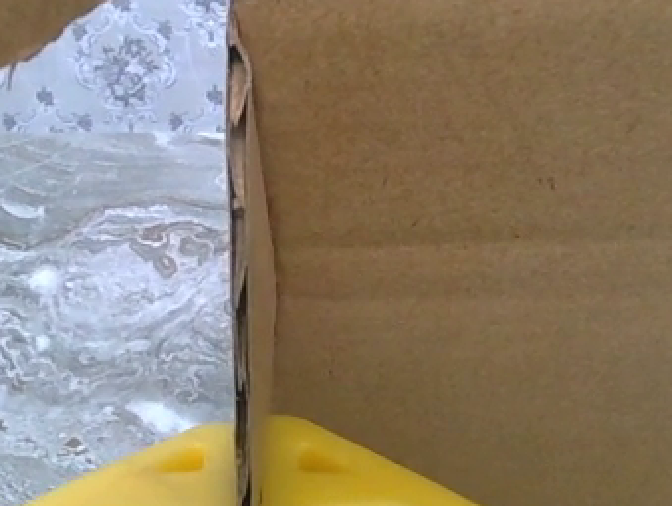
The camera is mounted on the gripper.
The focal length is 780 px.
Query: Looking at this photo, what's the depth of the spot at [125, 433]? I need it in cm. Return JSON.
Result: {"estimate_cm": 27.9}
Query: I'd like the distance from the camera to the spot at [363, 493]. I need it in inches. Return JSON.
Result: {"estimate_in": 3.0}
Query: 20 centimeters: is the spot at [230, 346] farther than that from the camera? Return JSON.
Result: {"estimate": true}
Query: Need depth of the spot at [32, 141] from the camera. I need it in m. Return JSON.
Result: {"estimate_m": 0.476}
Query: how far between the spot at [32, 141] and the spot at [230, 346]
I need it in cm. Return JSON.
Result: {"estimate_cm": 24.1}
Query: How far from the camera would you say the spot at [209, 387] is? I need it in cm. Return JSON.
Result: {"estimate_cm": 30.2}
